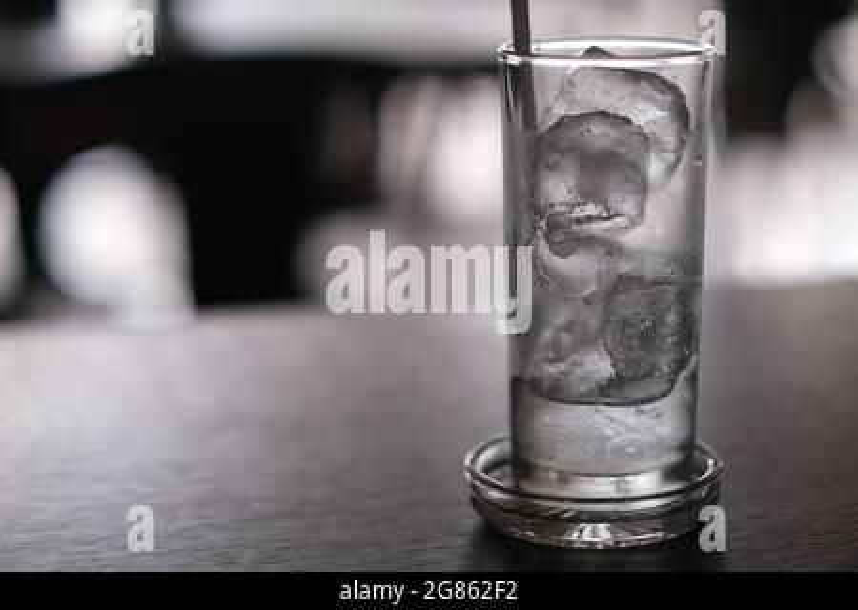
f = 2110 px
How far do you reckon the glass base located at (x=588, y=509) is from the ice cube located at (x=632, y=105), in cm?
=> 12.7 cm
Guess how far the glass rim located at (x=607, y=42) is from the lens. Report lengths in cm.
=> 68.1 cm
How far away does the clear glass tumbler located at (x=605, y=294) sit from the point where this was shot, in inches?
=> 26.2 in
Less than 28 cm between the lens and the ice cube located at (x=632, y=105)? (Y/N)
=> N
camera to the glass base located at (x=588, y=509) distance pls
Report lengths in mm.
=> 664 mm
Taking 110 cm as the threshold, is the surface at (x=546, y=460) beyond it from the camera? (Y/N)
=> N
